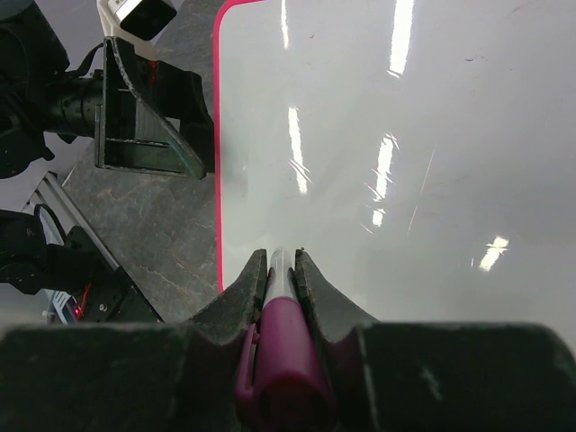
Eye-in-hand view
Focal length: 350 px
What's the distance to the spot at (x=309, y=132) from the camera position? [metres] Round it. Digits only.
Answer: 0.25
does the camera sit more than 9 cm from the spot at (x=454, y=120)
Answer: yep
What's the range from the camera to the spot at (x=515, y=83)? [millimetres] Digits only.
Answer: 174
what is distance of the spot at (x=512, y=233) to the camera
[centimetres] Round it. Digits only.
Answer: 19
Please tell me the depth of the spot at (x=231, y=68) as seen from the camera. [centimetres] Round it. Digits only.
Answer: 28
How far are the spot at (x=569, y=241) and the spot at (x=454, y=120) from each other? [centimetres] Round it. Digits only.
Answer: 9
